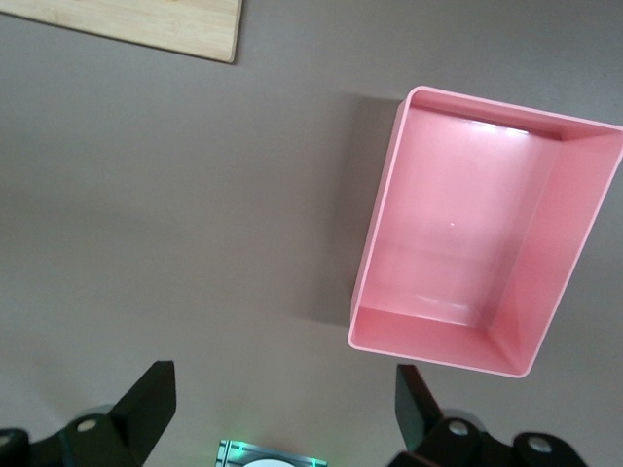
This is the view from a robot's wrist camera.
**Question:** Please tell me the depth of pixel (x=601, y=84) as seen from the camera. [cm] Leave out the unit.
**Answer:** 47.2

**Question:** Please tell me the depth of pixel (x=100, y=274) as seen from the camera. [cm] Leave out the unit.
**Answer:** 57.2

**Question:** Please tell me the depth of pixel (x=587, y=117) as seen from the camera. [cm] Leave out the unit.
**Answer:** 48.3

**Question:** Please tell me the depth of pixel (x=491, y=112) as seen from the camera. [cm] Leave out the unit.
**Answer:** 44.1

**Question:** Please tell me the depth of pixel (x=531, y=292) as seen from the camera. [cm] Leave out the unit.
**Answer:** 50.0

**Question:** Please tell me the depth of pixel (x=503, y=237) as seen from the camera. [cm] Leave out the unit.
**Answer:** 53.3

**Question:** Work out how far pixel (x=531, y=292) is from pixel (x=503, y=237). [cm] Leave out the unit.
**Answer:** 8.2

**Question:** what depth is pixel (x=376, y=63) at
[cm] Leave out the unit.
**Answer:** 47.5

